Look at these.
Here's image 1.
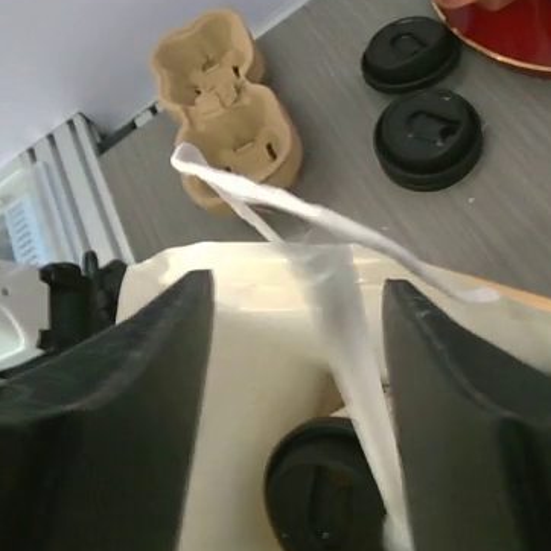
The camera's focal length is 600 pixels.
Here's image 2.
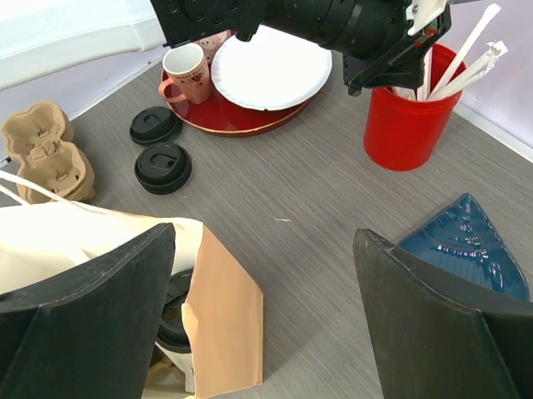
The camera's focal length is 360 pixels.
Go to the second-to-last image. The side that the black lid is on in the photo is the right.
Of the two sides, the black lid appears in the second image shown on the left.
